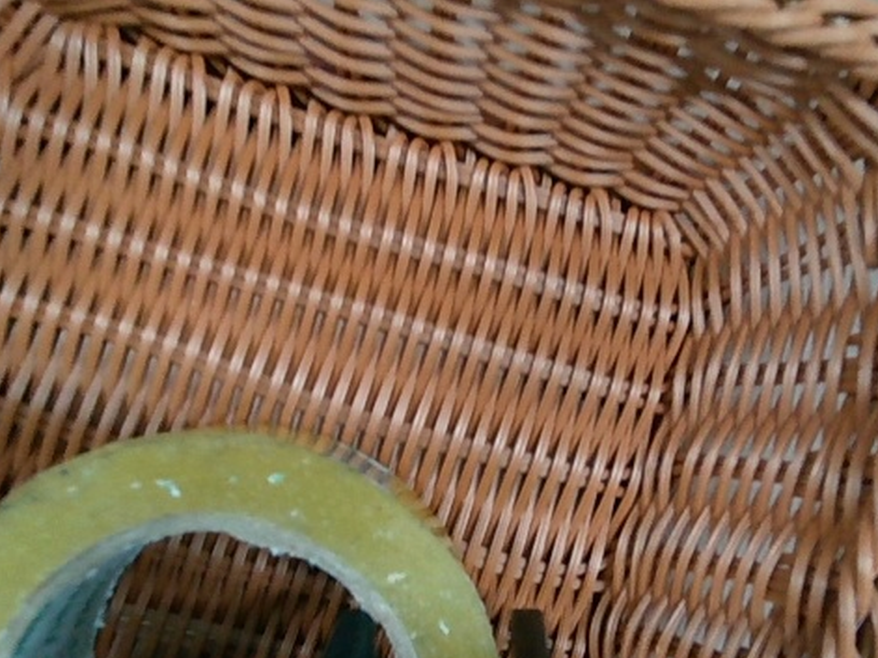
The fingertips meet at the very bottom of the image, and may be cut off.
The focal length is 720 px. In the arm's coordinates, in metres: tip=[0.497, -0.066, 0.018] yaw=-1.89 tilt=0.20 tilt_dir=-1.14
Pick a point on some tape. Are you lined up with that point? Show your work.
Tape: pixel (245, 500)
Where the gripper would land: (441, 651)
Gap right in the picture ≈ -0.038 m
Gap up in the picture ≈ 0.040 m
Picture right, in the arm's axes = (cos(yaw), sin(yaw)) = (cos(-1.89), sin(-1.89)) = (-0.314, -0.949)
Picture up, in the arm's axes = (-sin(yaw), cos(yaw)) = (0.949, -0.314)
Move = gap right × picture right + gap up × picture up = -0.038 × (-0.314, -0.949) + 0.040 × (0.949, -0.314) = (0.050, 0.024) m
Goal = tip + move = (0.497, -0.066) + (0.050, 0.024) = (0.547, -0.042) m
Distance to move = √(0.050² + 0.024²) = 0.055 m
Lined up (within 0.02 m)? 0.055 ≥ 0.02, so no
